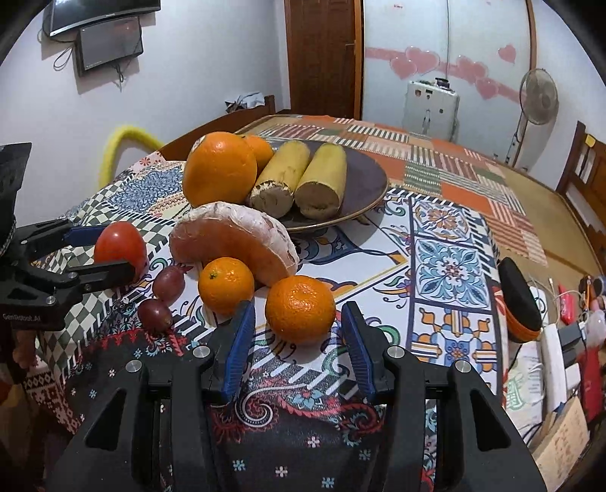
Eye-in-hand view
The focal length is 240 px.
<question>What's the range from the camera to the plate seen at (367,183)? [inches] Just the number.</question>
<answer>8.4</answer>
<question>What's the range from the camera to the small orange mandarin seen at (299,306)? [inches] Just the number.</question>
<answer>4.2</answer>
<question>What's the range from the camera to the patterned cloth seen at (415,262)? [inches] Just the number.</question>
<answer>6.4</answer>
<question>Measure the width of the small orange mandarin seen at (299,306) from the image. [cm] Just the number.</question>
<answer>3.5</answer>
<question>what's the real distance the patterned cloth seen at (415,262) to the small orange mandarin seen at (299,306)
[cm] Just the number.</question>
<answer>10.8</answer>
